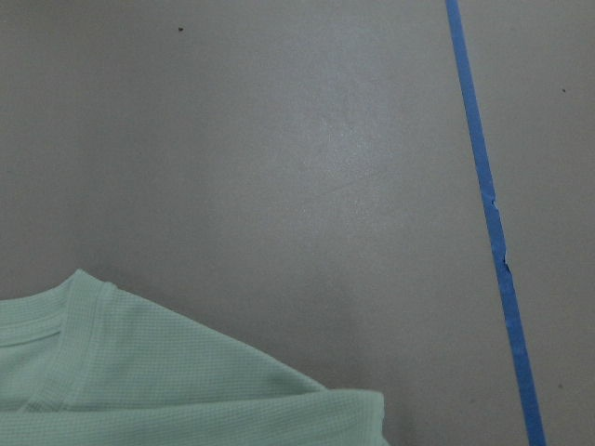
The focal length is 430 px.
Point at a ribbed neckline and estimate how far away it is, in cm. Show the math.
Pixel: (69, 308)
Endpoints: (58, 285), (58, 410)
Span in the image = 410 - 285 = 125 px
True span ~ 7.0 cm
Depth = focal length * true span / span in the image = 430 * 7.0 / 125 = 24.1 cm
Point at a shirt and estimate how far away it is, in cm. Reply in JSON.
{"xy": [104, 367], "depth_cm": 24.4}
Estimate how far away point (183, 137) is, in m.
0.297
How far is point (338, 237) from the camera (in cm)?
27.8
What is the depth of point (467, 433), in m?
0.246
